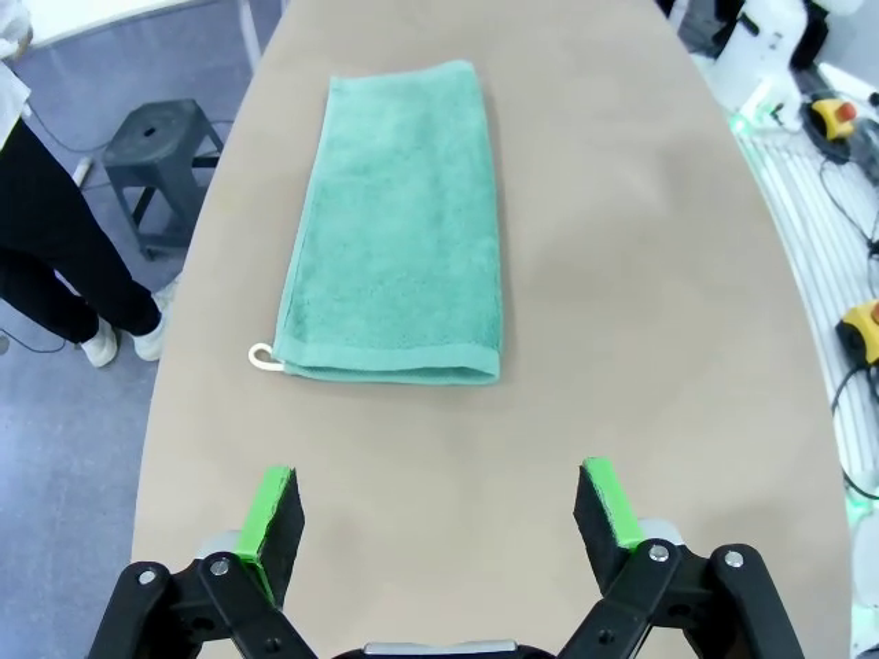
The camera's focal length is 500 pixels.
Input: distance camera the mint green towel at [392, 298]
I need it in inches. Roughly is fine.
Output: I'd say 15 in.
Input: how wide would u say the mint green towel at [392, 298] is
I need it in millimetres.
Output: Around 171 mm across.
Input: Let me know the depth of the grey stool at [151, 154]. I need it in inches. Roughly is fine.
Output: Close to 43 in.
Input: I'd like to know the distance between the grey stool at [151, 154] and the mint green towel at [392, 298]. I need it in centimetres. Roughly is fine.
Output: Estimated: 111 cm.
